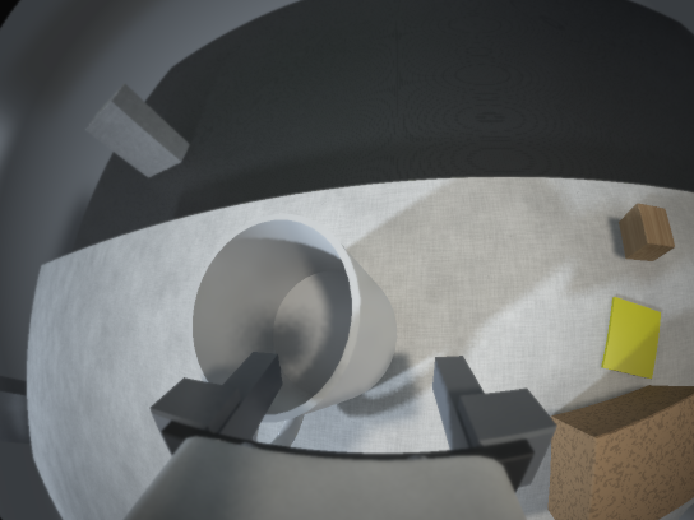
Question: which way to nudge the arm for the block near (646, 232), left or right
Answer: Right, judging by the image.

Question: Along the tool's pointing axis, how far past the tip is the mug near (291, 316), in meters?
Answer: Estimated 0.077 m.

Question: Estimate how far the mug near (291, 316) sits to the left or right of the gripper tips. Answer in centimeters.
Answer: From here, 5.1 cm left.

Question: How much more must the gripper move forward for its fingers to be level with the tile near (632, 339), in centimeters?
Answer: The tile near (632, 339): 2.0 cm.

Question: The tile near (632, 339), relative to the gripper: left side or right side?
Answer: Easy: right.

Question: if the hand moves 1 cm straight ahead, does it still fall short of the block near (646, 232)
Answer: Yes.

